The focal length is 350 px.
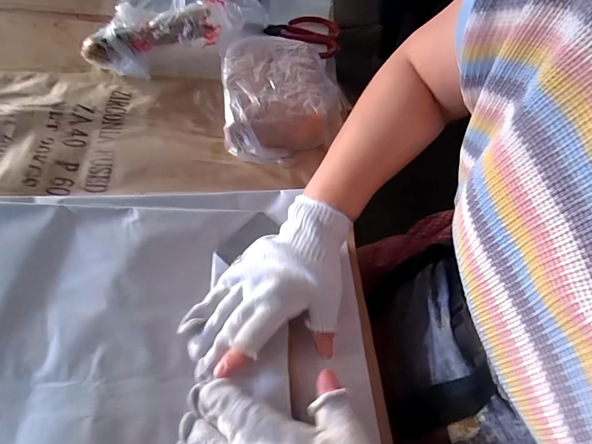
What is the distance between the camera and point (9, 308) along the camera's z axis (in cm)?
32.0

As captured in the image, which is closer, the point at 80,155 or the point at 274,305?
the point at 274,305

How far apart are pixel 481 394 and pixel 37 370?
369mm

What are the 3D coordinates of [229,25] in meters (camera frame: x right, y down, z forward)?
(-0.096, -0.282, 0.504)

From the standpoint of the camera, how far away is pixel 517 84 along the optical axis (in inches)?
8.94

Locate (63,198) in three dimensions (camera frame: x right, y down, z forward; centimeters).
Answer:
(-25.4, -2.6, 38.5)

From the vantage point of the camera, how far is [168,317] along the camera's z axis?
0.33 meters

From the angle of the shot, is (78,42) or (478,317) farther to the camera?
(78,42)

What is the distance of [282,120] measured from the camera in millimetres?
403

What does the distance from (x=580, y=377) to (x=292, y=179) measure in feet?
1.04

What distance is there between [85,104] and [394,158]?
402 mm

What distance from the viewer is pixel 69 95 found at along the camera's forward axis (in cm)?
47.0

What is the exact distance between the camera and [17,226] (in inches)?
13.97

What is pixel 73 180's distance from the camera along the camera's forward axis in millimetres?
417

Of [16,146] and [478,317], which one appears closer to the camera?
[478,317]

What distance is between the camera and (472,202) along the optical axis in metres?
0.25

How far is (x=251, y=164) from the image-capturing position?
43.1 cm

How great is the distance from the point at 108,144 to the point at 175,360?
0.28m

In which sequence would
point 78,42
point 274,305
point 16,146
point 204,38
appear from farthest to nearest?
point 78,42 → point 204,38 → point 16,146 → point 274,305

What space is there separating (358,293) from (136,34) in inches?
17.60

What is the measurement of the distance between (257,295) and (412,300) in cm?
16.2

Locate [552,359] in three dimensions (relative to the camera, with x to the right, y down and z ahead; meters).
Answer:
(0.149, 0.080, 0.204)

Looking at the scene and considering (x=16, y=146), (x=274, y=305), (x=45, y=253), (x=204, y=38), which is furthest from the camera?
(x=204, y=38)
